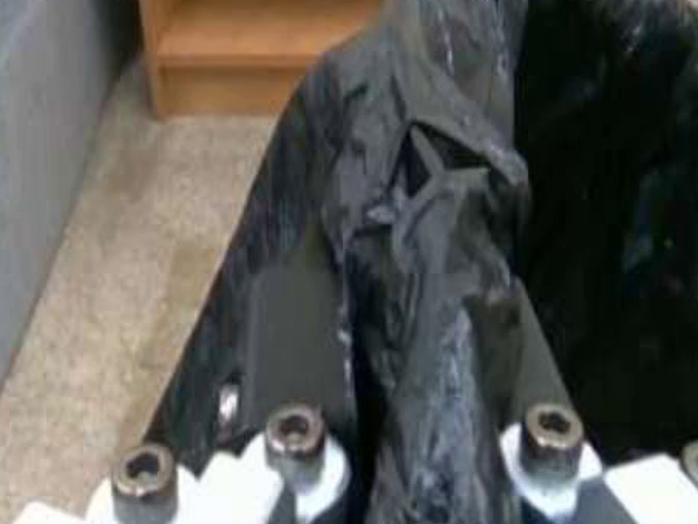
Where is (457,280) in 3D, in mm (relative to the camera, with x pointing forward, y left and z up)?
(105, -15, -2)

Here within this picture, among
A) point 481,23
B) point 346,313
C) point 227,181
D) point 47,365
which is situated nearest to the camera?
point 346,313

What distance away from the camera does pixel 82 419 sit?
2.020 ft

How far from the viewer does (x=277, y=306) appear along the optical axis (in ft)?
0.379

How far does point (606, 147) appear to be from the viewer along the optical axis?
196 millimetres

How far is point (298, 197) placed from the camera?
0.461 feet

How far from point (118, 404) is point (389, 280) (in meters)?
0.562

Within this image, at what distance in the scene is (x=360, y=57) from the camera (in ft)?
0.458

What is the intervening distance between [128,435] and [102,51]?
452 mm

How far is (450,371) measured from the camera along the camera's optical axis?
0.319 ft

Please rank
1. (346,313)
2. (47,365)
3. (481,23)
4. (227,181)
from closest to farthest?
(346,313), (481,23), (47,365), (227,181)

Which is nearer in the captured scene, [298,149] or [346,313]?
[346,313]

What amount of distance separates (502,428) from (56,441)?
0.572 m

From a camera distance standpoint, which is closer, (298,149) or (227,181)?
(298,149)

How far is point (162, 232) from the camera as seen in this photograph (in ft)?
2.553

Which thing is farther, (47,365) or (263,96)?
(263,96)

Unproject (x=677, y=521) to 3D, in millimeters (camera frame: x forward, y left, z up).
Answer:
(81, -34, -21)

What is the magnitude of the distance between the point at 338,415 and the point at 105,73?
903mm

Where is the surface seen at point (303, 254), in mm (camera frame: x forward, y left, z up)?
(128, 8, 1)

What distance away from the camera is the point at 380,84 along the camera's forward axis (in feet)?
0.434

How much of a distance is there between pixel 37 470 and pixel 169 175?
331mm

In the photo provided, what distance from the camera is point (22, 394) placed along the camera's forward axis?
0.634m
